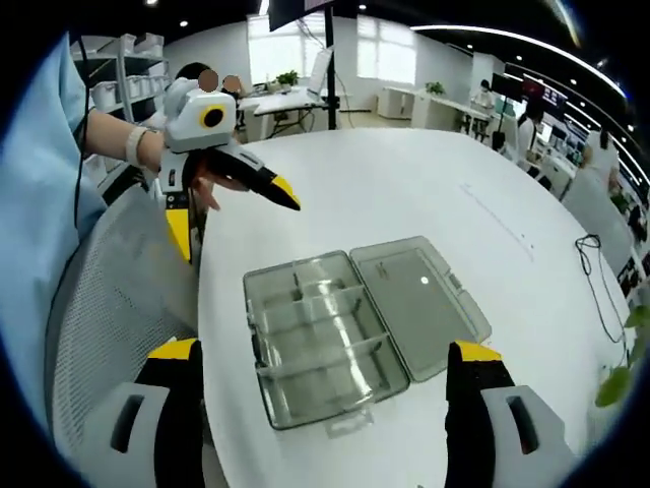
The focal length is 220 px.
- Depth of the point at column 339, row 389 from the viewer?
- 17.3 centimeters.
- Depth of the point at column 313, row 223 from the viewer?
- 34.2 centimeters.
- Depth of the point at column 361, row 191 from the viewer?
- 40.8 centimeters.
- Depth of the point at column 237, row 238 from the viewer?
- 32.3 centimeters.
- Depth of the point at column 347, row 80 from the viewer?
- 353.4 centimeters.
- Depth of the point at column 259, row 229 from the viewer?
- 33.6 centimeters.
